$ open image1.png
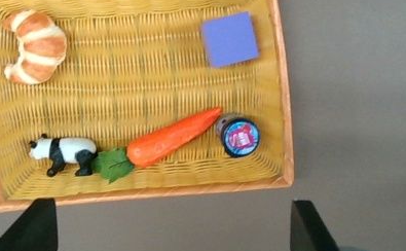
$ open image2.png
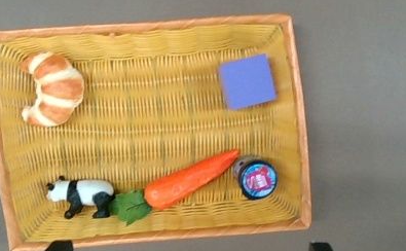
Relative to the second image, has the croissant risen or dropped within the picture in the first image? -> risen
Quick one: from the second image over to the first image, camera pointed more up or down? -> down
